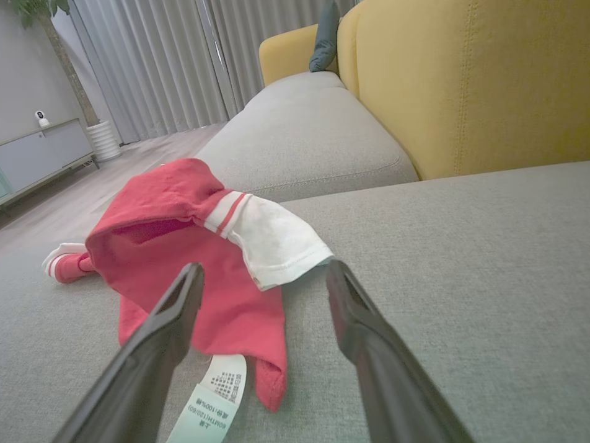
Depth to pixel (327, 415), please. Use mm.
Answer:
Its depth is about 154 millimetres.
Compute the depth of pixel (56, 324) in camera coordinates. Use mm.
Answer:
About 255 millimetres.
Please tell me the depth of pixel (243, 427) as seen from the camera. Use mm.
Answer:
The camera is 154 millimetres from pixel (243, 427).
Tell me the distance between the camera and pixel (178, 143). Use mm.
Answer:
Approximately 3163 millimetres.
distance pixel (382, 96) and pixel (56, 324)
Use mm.
Answer:
Roughly 925 millimetres.
What's the camera depth reading for pixel (519, 156) in mm?
Answer:
Estimated at 491 millimetres.
What's the depth of pixel (264, 147) in this frame in mm?
Answer:
Pixel (264, 147) sits about 716 millimetres away.
